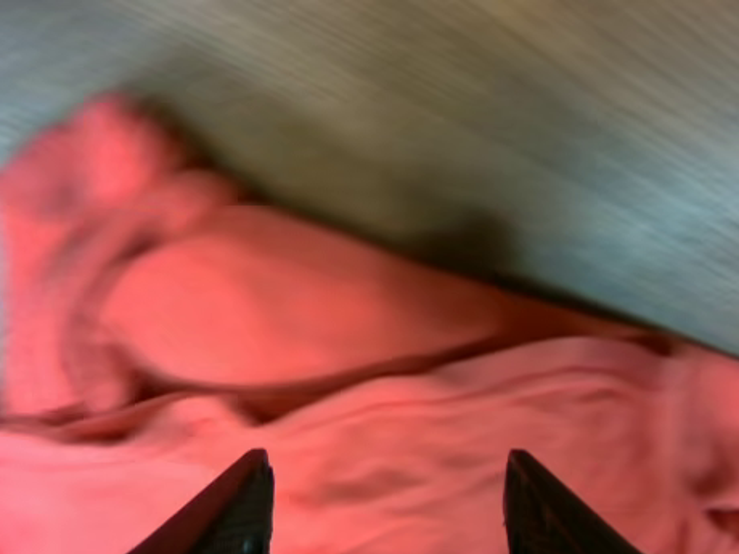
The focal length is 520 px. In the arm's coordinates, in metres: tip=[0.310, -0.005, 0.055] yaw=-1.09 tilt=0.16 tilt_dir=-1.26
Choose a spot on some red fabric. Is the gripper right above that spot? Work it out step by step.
Red fabric: pixel (219, 331)
Spot straight below the gripper: (355, 302)
Offset right in the picture ≈ -0.039 m
Offset up in the picture ≈ -0.006 m
Picture right, in the arm's axes = (cos(yaw), sin(yaw)) = (cos(-1.09), sin(-1.09)) = (0.462, -0.887)
Picture up, in the arm's axes = (-sin(yaw), cos(yaw)) = (0.887, 0.462)
Move = offset right × picture right + offset up × picture up = -0.039 × (0.462, -0.887) + (-0.006) × (0.887, 0.462) = (-0.023, 0.032) m
New position = tip + move = (0.310, -0.005) + (-0.023, 0.032) = (0.287, 0.027) m
Length of the move = √((-0.023)² + 0.032²) = 0.039 m
Lined up (within 0.02 m)? 0.039 ≥ 0.02, so no
